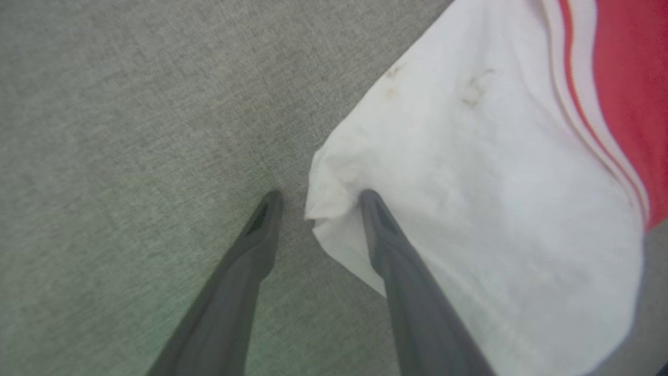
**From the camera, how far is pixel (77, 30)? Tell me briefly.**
Close to 8.1 cm.

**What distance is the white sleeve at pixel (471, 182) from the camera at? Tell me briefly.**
Roughly 10.5 cm.

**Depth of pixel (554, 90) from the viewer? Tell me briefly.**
The depth is 10.8 cm.

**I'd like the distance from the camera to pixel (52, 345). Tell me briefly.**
Around 8.5 cm.

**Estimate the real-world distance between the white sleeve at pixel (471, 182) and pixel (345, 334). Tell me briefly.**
Looks like 7.8 cm.

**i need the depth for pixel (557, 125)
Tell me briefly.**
Estimated at 10.9 cm.

